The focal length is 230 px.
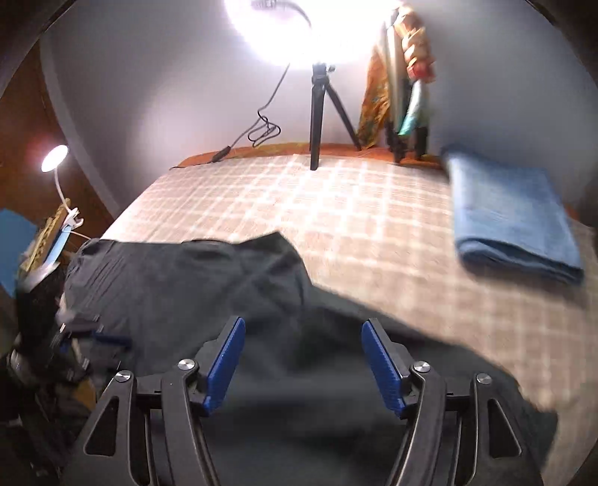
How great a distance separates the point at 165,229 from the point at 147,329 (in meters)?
0.208

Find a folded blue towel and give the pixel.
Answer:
(512, 217)

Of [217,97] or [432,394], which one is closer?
[432,394]

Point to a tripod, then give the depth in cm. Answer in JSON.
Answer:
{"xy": [318, 112], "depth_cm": 34.8}

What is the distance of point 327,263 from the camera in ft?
0.857

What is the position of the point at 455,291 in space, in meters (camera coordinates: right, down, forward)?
(0.165, 0.034, 0.206)

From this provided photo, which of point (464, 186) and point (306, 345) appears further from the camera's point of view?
point (464, 186)

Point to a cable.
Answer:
[262,131]

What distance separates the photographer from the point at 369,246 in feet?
0.874

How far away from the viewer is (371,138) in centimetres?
42.0

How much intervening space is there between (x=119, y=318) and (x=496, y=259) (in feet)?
1.641

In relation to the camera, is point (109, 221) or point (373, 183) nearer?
point (373, 183)

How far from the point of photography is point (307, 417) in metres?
0.150

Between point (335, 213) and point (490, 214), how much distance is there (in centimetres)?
21.8

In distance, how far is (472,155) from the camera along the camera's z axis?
0.300 meters

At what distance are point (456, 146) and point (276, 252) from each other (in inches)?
15.45

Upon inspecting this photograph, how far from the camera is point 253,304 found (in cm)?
22.8

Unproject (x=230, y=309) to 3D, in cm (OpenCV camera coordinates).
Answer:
(-7.3, 5.2, 22.9)

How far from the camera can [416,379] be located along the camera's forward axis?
0.066m

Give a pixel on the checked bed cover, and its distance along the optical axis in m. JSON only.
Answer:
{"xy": [336, 209], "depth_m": 0.318}

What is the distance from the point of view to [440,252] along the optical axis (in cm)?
24.1
